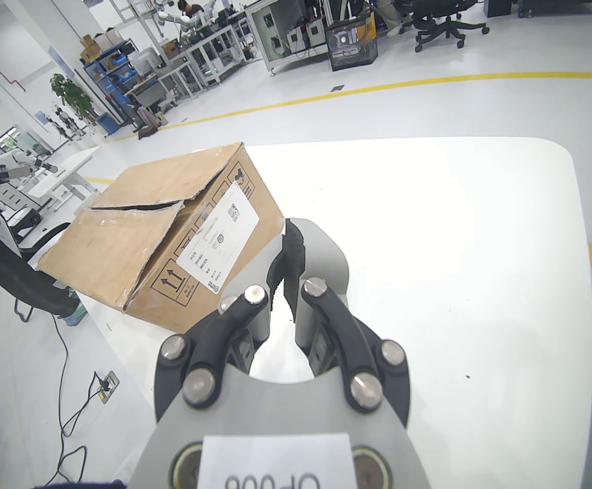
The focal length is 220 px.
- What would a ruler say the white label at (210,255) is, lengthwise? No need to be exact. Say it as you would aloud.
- One hundred twenty-six millimetres
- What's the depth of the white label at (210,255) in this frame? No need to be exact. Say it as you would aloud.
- Two hundred sixty-six millimetres
